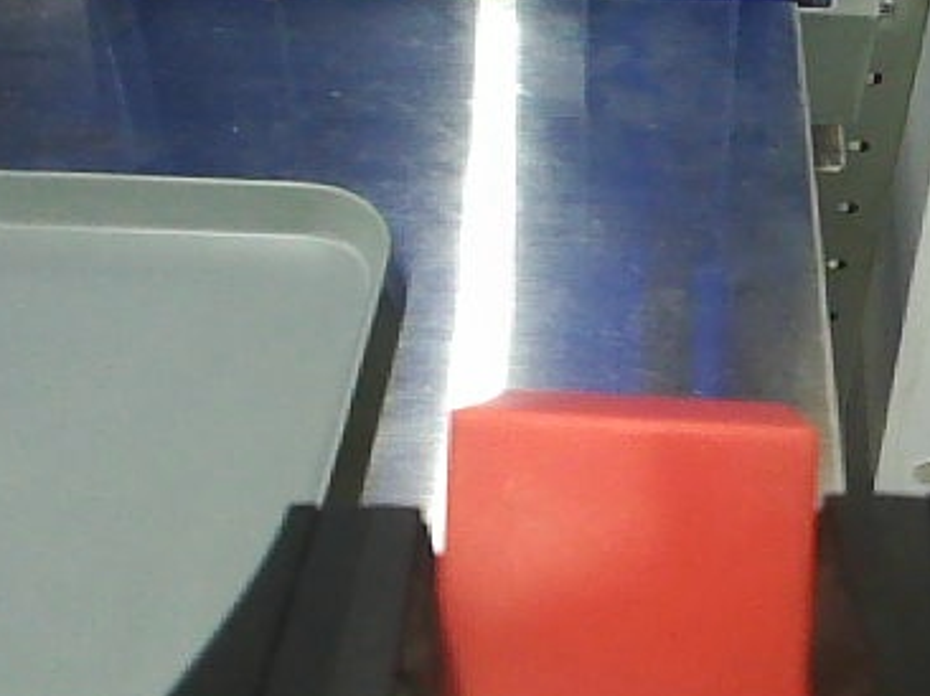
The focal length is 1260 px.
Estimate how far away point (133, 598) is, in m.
0.321
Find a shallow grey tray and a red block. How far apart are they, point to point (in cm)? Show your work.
Shallow grey tray: at (80, 382), depth ≈ 37.2 cm
Red block: at (628, 534), depth ≈ 10.9 cm
Offset in the image plane ≈ 15.9 cm
Depth offset = 37.2 - 10.9 = 26.3 cm
Distance = sqrt(offset in the image plane^2 + depth offset^2) = sqrt(15.9^2 + 26.3^2) = 30.7 cm
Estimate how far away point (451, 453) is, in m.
0.110
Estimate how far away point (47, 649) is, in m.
0.310
